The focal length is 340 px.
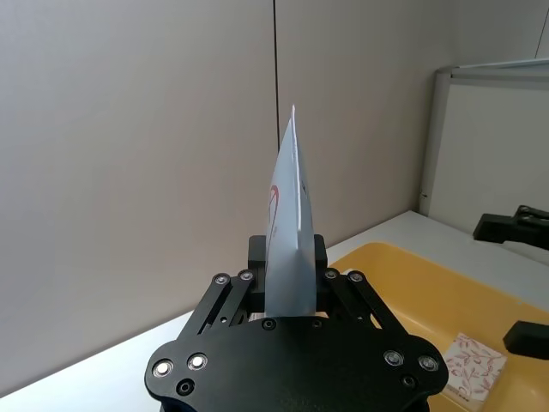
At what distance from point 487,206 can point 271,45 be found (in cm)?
60.0

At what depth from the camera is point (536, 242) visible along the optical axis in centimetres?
21.3

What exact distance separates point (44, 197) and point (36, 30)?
175 mm

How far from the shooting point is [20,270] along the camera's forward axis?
40.0 cm

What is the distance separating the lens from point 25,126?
345 mm

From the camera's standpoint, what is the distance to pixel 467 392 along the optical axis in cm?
41.2

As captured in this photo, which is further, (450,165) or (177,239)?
(450,165)

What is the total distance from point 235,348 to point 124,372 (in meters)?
0.456

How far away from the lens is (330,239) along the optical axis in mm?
774

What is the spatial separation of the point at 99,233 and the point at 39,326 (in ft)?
0.479

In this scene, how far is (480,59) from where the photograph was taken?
82.6 centimetres

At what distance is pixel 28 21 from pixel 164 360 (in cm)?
35.7

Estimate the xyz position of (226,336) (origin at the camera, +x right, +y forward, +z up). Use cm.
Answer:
(-1.7, 12.3, -4.7)

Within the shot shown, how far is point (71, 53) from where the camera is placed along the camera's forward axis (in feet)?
1.121

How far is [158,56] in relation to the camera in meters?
0.391

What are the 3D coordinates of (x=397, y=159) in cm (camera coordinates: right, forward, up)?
(29.7, 80.5, 11.5)

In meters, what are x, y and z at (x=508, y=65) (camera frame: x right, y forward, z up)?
(0.503, 0.716, 0.303)

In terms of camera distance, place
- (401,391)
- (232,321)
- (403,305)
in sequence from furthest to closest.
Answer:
1. (403,305)
2. (232,321)
3. (401,391)

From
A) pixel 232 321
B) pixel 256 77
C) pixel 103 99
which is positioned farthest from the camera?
pixel 256 77

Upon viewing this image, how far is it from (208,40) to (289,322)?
1.284 feet

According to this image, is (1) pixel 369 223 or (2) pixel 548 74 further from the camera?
(1) pixel 369 223

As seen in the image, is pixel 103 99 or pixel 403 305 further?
pixel 403 305

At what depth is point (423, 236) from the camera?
0.808 metres
